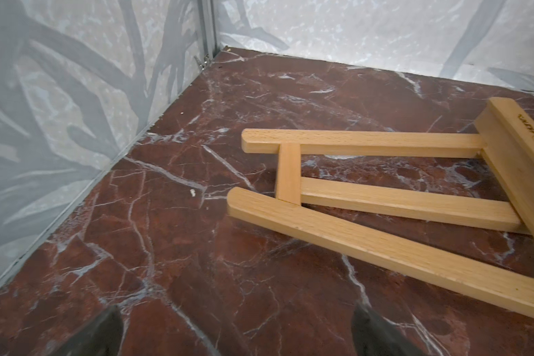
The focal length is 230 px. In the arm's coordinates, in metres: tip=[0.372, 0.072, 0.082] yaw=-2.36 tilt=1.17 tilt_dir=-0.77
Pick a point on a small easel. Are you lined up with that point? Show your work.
Small easel: at (406, 202)
Going straight down, the gripper lands at: (240, 343)
Error right in the picture ≈ 0.138 m
Error up in the picture ≈ 0.087 m
Picture right, in the arm's axes = (cos(yaw), sin(yaw)) = (cos(-2.36), sin(-2.36)) = (-0.710, -0.704)
Picture up, in the arm's axes = (-sin(yaw), cos(yaw)) = (0.704, -0.710)
Move = error right × picture right + error up × picture up = 0.138 × (-0.710, -0.704) + 0.087 × (0.704, -0.710) = (-0.037, -0.159) m
Goal = tip + move = (0.372, 0.072) + (-0.037, -0.159) = (0.335, -0.087) m
Length of the move = √((-0.037)² + (-0.159)²) = 0.163 m
Lined up (within 0.02 m)? 0.163 ≥ 0.02, so no
